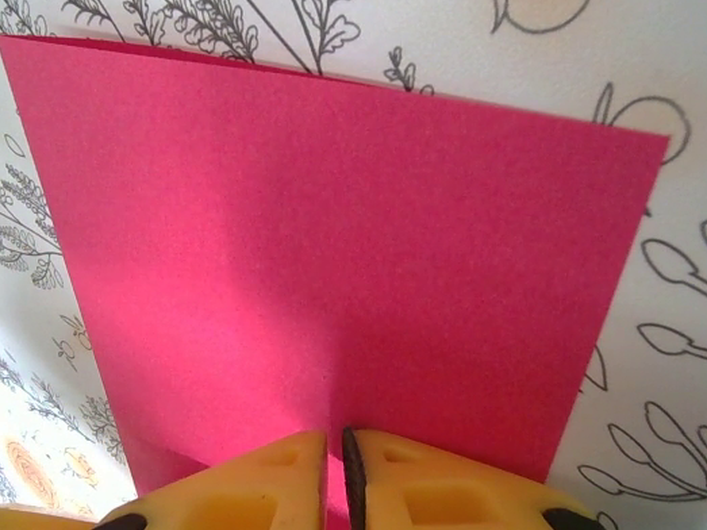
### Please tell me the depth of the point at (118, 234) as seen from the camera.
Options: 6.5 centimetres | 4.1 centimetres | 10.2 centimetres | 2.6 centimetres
10.2 centimetres

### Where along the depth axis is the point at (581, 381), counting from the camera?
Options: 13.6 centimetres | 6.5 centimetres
6.5 centimetres

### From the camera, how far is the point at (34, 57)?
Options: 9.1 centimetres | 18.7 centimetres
9.1 centimetres

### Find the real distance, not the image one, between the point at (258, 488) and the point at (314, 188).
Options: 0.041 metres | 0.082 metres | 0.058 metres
0.041 metres

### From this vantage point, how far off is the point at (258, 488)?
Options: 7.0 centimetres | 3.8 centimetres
7.0 centimetres

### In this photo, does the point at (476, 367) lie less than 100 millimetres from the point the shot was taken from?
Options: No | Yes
Yes

